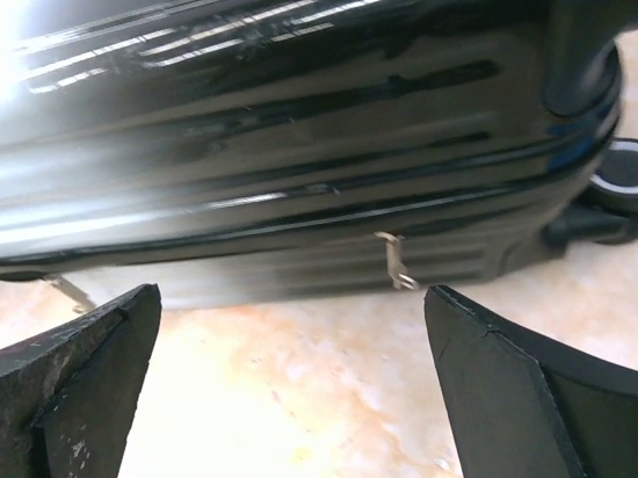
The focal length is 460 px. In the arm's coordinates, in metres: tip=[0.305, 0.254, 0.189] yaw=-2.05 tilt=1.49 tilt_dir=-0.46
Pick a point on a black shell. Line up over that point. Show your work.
Black shell: at (281, 125)
Spot straight below the gripper: (361, 420)
Gap right in the image ≈ -0.001 m
Gap up in the image ≈ 0.066 m
Image right, in the arm's axes = (cos(yaw), sin(yaw)) = (cos(-2.05), sin(-2.05)) = (-0.461, -0.887)
Image up, in the arm's axes = (-sin(yaw), cos(yaw)) = (0.887, -0.461)
Move = gap right × image right + gap up × image up = -0.001 × (-0.461, -0.887) + 0.066 × (0.887, -0.461) = (0.059, -0.030) m
Goal = tip + move = (0.305, 0.254) + (0.059, -0.030) = (0.364, 0.224) m
Distance to move = √(0.059² + (-0.030)²) = 0.066 m
Lined up already (within 0.02 m)? 0.066 ≥ 0.02, so no
